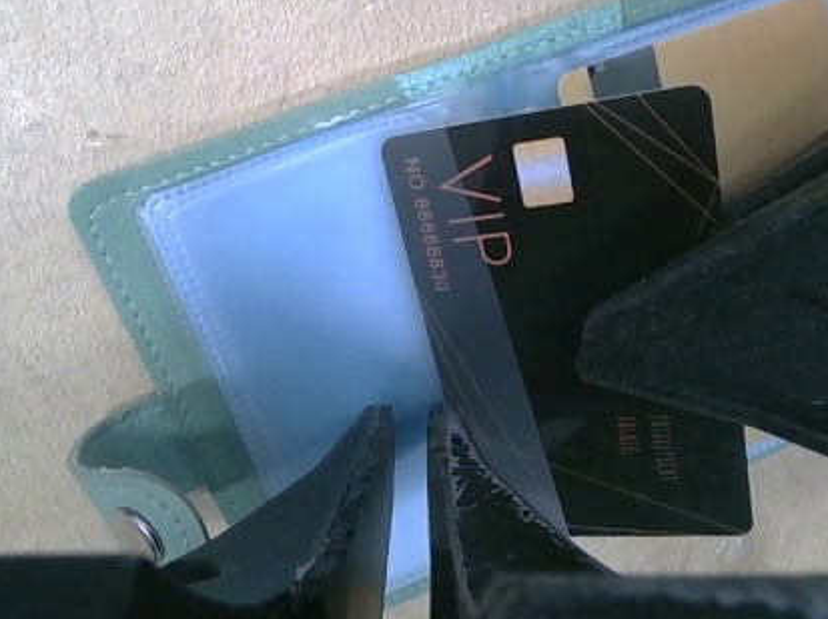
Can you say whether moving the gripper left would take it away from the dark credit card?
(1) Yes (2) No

(1)

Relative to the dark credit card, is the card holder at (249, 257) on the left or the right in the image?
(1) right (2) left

(2)

